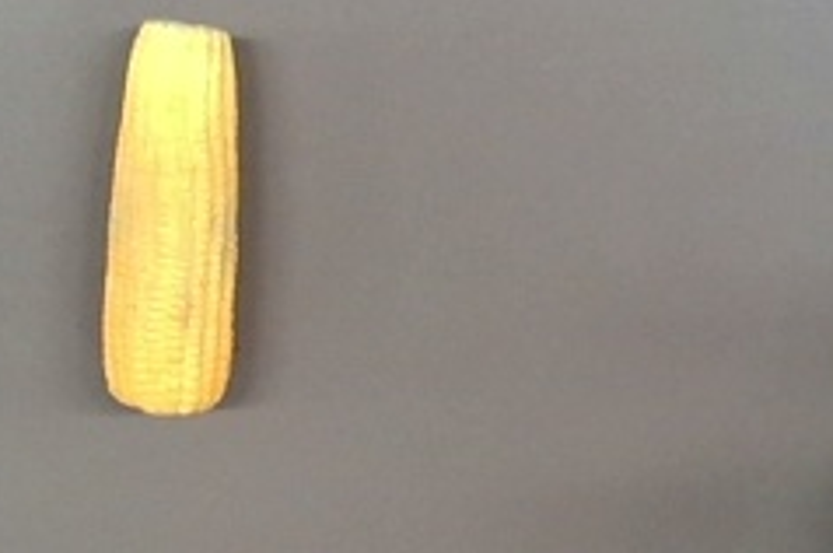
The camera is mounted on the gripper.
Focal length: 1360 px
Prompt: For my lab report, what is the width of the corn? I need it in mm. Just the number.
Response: 48

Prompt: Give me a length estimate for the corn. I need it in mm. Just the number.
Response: 151

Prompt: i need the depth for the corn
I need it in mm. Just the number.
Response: 518

